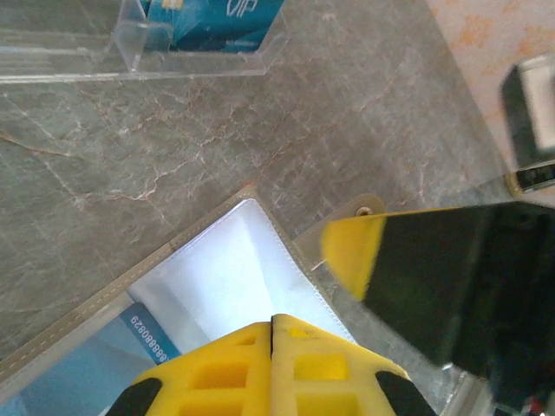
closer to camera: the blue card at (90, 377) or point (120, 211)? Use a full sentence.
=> Between the blue card at (90, 377) and point (120, 211), the one more in the foreground is the blue card at (90, 377).
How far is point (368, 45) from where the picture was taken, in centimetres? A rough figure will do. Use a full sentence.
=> Seen from the camera, point (368, 45) lies at a depth of 36 centimetres.
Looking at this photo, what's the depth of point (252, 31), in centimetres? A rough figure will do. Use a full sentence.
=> Point (252, 31) is at a depth of 21 centimetres.
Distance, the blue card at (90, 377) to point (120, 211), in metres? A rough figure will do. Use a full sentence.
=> The distance of the blue card at (90, 377) from point (120, 211) is about 0.06 metres.
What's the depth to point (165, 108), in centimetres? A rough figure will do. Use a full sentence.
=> Point (165, 108) sits 17 centimetres from the camera.
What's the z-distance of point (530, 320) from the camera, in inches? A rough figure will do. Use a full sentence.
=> The z-distance from the camera to point (530, 320) is 4 inches.
